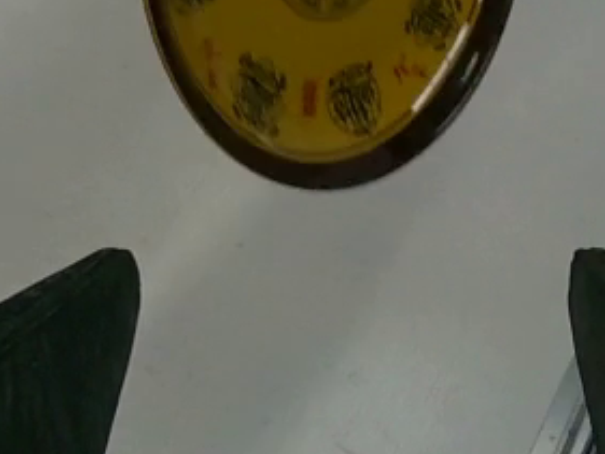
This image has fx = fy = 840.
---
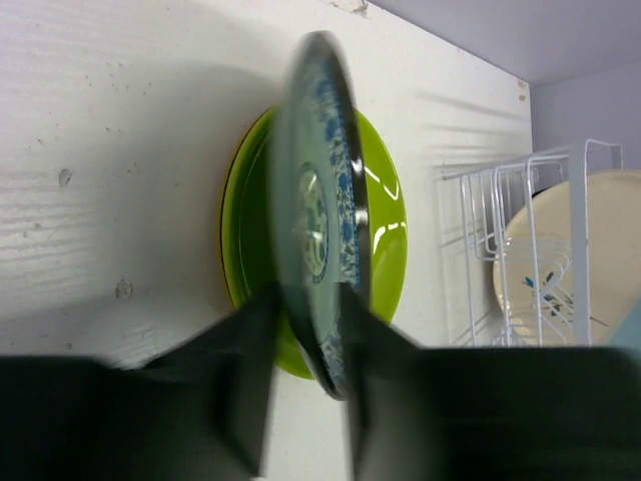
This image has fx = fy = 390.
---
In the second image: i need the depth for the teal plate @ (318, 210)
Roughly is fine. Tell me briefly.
Approximately 6 inches.

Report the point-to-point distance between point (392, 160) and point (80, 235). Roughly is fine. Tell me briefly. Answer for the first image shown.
Roughly 10 inches in a straight line.

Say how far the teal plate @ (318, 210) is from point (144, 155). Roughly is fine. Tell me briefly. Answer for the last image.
Just about 3 inches.

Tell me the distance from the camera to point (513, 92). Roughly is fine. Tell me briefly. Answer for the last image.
Roughly 21 inches from the viewpoint.

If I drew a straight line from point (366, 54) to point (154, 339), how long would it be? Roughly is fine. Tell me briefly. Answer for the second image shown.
About 9 inches apart.

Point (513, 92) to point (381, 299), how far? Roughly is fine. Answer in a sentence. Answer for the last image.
They're about 17 inches apart.

